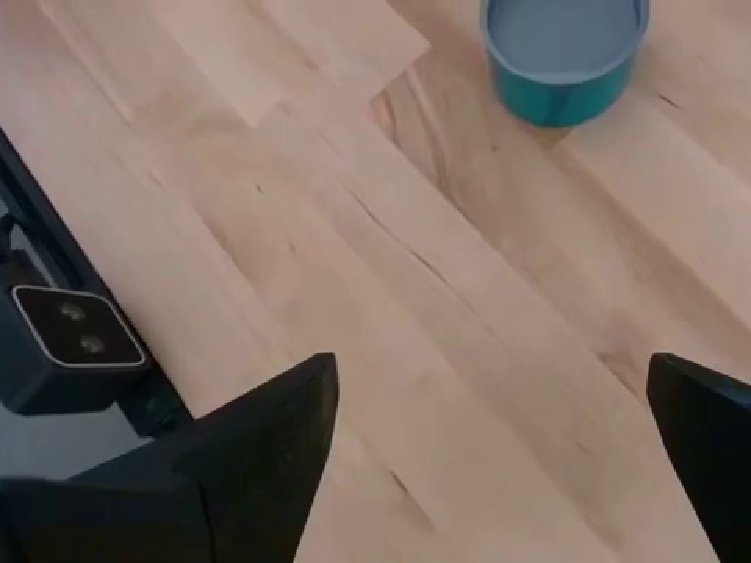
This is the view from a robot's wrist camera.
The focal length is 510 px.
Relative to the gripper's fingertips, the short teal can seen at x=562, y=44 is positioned 3 cm right, 7 cm up and 13 cm forward.
